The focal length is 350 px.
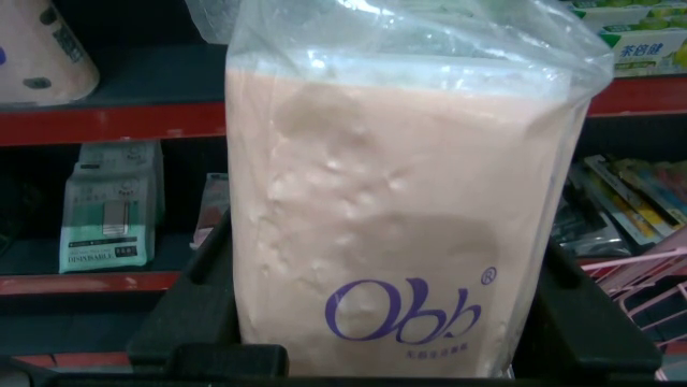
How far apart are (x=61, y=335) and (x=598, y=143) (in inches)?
53.56

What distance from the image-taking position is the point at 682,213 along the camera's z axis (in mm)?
706

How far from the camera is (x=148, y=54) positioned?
1.581 feet

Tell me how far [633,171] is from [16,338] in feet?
4.922

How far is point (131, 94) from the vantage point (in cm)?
42.1

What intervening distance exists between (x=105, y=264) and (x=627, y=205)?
3.615 feet

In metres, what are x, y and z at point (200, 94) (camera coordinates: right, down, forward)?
(-0.170, -0.118, 0.413)

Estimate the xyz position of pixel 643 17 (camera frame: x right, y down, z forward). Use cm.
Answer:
(31.9, -18.6, 36.8)

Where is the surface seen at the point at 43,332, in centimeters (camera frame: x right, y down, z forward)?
(-72.9, 33.9, 84.0)

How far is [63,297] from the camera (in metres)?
0.877

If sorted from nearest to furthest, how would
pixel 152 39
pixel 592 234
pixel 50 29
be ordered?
pixel 50 29
pixel 152 39
pixel 592 234

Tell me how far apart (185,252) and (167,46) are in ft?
1.466

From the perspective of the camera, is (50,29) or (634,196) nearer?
(50,29)

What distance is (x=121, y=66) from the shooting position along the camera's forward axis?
46.3 centimetres

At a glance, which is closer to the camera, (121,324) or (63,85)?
(63,85)

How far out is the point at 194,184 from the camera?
2.847 feet

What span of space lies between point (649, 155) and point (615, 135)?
0.125 m

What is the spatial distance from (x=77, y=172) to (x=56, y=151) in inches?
5.21

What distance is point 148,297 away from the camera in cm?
86.5

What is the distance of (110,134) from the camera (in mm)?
417

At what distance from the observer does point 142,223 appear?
740 millimetres

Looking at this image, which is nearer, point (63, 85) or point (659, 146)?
point (63, 85)

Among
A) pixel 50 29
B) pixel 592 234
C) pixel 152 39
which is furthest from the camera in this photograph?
pixel 592 234
